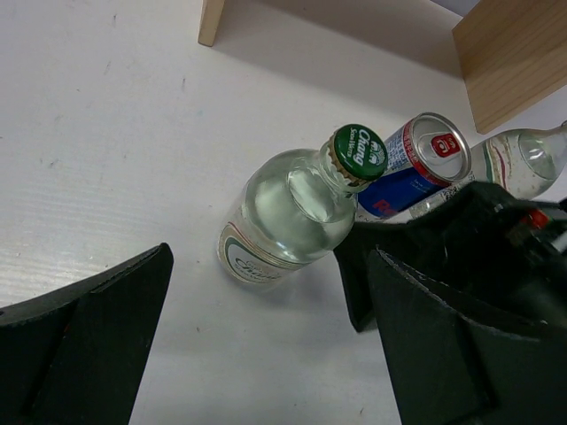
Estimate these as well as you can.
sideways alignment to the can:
0.098 metres right
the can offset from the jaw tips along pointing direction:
0.092 metres
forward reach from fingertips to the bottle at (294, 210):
0.031 metres
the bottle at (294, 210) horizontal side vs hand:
right
